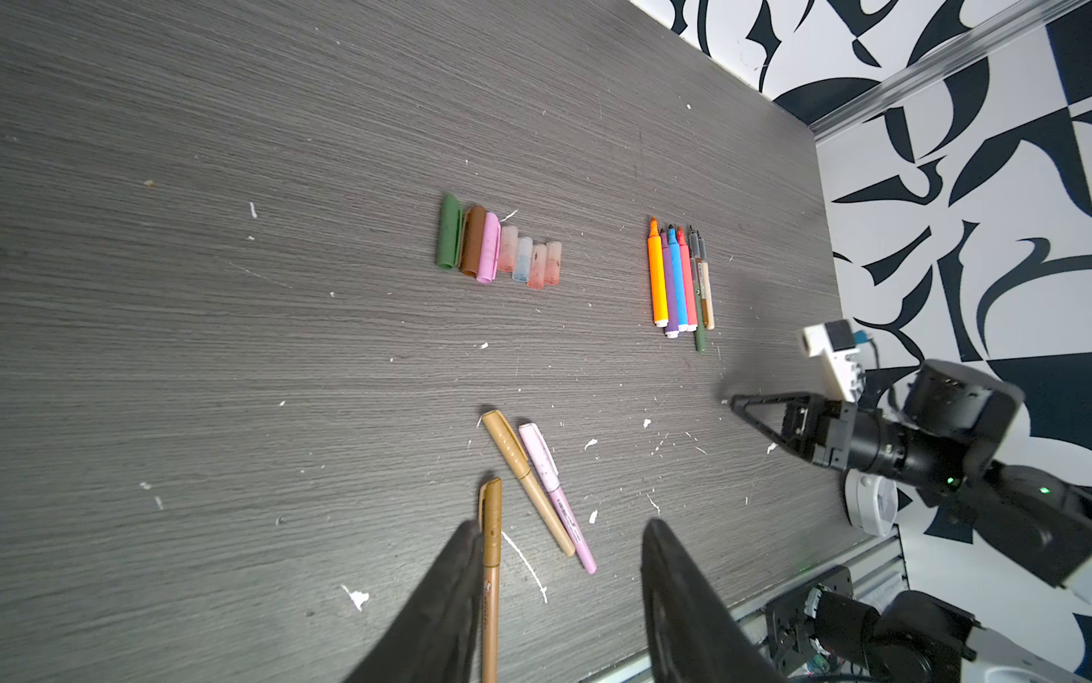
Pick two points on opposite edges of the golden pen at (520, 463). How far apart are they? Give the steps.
True size: about 13.7 cm
Edges: (489, 412), (574, 551)
Apparent size = sqrt((574 - 489)^2 + (551 - 412)^2) = 163 px
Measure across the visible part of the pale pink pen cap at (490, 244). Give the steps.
True size: about 5.9 cm
Edges: (485, 283), (495, 214)
Apparent size = sqrt((495 - 485)^2 + (283 - 214)^2) = 70 px
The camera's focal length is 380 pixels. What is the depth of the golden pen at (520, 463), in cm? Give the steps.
Depth = focal length * true size / apparent size = 380 * 13.7 / 163 = 31.9 cm
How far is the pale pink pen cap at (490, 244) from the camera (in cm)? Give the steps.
Depth = focal length * true size / apparent size = 380 * 5.9 / 70 = 32.0 cm
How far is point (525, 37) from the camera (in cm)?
40.4
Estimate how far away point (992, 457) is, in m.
0.339
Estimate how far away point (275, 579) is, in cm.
22.8
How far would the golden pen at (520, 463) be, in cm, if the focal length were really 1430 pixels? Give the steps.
Depth = focal length * true size / apparent size = 1430 * 13.7 / 163 = 120.2 cm
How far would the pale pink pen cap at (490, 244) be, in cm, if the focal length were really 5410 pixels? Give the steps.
Depth = focal length * true size / apparent size = 5410 * 5.9 / 70 = 456.0 cm
